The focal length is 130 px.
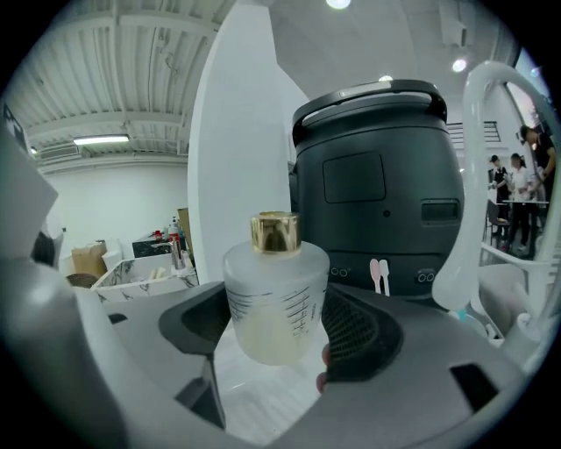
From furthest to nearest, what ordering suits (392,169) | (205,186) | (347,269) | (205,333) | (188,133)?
(188,133) → (347,269) → (392,169) → (205,186) → (205,333)

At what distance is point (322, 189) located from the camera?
36.3 centimetres

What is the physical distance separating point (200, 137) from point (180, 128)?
9.344ft

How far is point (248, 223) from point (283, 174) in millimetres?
170

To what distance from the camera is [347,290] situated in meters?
0.066

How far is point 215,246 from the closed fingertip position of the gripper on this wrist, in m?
0.173

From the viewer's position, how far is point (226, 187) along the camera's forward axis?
0.251 metres

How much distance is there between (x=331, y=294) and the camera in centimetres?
7.0

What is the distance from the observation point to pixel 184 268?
55.3 centimetres

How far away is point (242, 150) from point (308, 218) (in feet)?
0.872

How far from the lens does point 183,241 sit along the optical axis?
44.05 inches

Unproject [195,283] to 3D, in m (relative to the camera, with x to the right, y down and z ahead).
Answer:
(-0.331, 0.250, 0.448)

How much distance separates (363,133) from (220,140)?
35.0cm

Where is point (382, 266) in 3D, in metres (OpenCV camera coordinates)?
(0.157, 0.068, 0.165)

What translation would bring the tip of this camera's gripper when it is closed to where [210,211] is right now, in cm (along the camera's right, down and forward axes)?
(-12.1, -7.0, 12.4)

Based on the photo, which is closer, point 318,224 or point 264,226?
point 264,226

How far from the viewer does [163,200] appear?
2813mm

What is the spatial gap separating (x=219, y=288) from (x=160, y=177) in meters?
4.291

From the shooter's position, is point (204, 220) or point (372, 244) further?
point (372, 244)

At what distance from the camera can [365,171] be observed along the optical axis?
0.287 m

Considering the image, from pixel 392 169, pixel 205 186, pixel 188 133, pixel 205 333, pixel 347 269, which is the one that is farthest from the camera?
pixel 188 133

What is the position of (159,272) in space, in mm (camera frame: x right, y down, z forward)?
(-525, 226, 444)

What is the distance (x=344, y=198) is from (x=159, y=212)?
407.4 cm

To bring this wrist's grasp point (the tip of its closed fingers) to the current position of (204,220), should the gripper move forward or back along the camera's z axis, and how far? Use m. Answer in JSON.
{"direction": "forward", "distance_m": 0.116}

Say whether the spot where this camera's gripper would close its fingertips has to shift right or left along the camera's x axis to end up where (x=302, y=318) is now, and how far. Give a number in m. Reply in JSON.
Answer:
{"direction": "right", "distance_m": 0.020}

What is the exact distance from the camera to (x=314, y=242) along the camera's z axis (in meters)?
0.396

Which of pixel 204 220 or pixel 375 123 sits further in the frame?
pixel 375 123
